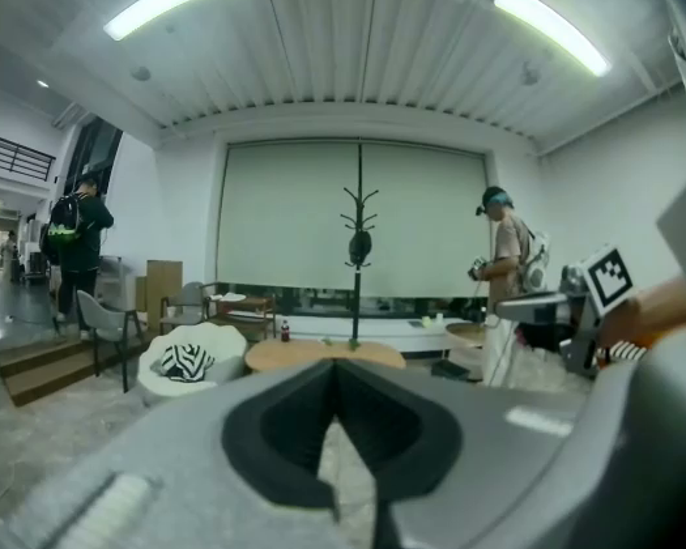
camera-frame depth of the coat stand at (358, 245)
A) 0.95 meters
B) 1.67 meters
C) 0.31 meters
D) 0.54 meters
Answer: B) 1.67 meters
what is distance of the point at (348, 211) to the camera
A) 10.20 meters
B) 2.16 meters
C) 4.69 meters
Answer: B) 2.16 meters
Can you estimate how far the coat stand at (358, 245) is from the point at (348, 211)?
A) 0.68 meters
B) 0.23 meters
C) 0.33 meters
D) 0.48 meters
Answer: A) 0.68 meters
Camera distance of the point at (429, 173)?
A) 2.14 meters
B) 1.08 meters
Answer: A) 2.14 meters
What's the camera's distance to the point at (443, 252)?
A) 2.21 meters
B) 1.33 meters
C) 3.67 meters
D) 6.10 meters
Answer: A) 2.21 meters
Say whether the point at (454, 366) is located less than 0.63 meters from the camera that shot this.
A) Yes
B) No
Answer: B) No
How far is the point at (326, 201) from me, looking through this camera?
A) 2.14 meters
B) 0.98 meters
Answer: A) 2.14 meters
